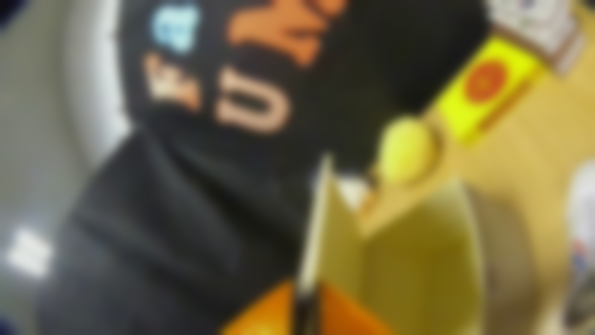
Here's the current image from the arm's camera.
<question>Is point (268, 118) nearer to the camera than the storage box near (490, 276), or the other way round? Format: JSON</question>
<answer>{"estimate": "storage box near (490, 276)"}</answer>
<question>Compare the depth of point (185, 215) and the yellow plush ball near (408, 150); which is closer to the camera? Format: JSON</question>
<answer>{"estimate": "yellow plush ball near (408, 150)"}</answer>
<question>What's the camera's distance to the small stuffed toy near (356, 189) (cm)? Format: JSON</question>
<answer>{"estimate_cm": 74.6}</answer>
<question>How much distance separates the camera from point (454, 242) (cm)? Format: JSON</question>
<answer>{"estimate_cm": 34.7}</answer>
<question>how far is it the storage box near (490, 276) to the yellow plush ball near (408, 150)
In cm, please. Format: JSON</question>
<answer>{"estimate_cm": 41.1}</answer>
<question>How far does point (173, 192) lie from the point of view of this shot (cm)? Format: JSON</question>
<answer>{"estimate_cm": 114.6}</answer>
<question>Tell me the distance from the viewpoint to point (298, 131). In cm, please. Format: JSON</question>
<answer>{"estimate_cm": 103.2}</answer>
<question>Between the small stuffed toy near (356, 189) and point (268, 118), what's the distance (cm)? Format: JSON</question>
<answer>{"estimate_cm": 51.7}</answer>
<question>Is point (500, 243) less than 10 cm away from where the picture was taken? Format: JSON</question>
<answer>{"estimate": false}</answer>
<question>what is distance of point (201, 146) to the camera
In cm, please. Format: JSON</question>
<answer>{"estimate_cm": 129.3}</answer>
